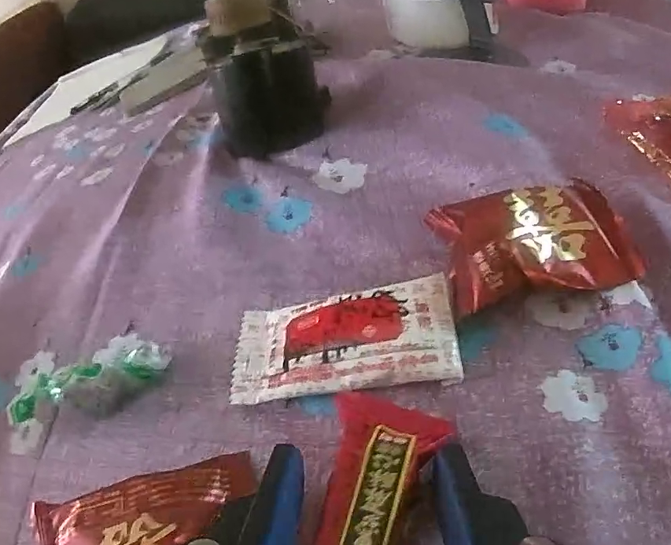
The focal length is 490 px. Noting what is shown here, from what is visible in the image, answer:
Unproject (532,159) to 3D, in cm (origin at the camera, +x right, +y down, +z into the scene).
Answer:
(8.8, -5.3, 20.4)

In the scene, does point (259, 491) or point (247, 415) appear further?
point (247, 415)

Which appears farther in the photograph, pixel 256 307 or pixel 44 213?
pixel 44 213

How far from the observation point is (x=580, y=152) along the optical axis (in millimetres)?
200

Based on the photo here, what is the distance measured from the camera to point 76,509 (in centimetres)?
12.0

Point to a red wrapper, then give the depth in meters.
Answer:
(659, 138), 0.193 meters

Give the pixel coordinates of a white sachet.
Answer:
[352, 351]

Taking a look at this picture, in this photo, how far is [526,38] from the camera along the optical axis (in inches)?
12.58

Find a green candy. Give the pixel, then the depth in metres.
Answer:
(93, 382), 0.162 metres

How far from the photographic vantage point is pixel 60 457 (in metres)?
0.153

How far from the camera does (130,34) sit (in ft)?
4.486

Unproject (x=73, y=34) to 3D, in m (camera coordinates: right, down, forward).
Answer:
(-0.936, -0.878, 1.402)

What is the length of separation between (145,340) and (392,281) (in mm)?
102

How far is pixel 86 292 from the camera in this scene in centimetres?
21.8

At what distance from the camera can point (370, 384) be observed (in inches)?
5.65

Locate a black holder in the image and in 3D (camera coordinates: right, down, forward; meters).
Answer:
[270, 99], at (-0.035, -0.091, 0.241)

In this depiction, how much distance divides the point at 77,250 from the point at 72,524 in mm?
170

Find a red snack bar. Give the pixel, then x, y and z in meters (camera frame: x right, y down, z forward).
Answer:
(372, 500), at (0.009, 0.055, 0.108)

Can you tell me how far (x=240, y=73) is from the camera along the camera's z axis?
9.19 inches

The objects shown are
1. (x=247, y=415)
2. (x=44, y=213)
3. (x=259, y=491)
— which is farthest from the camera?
(x=44, y=213)

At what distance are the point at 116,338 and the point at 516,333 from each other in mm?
158

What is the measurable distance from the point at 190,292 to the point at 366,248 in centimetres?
7.5
